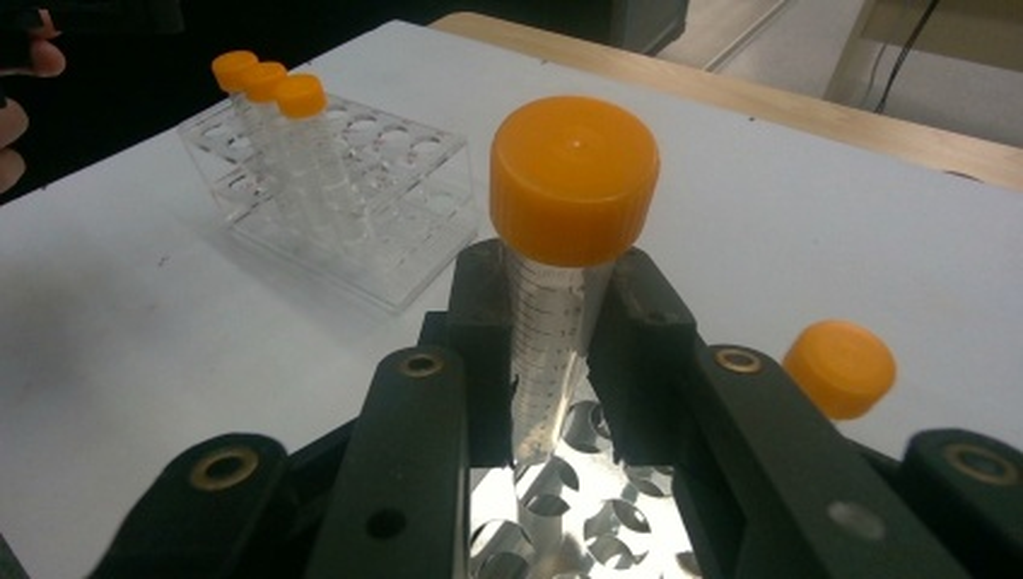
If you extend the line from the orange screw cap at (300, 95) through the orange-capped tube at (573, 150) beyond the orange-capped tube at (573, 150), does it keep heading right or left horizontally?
Right
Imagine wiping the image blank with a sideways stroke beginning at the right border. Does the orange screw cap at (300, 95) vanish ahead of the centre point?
No
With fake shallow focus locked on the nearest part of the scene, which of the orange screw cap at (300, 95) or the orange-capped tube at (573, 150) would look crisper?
The orange-capped tube
